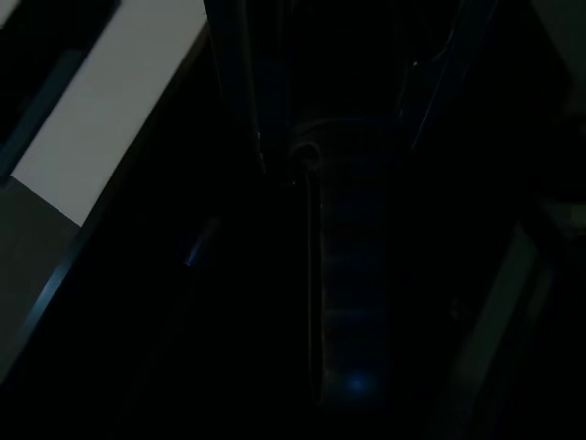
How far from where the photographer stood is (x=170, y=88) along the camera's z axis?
55.5cm

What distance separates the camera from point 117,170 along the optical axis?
53.9cm
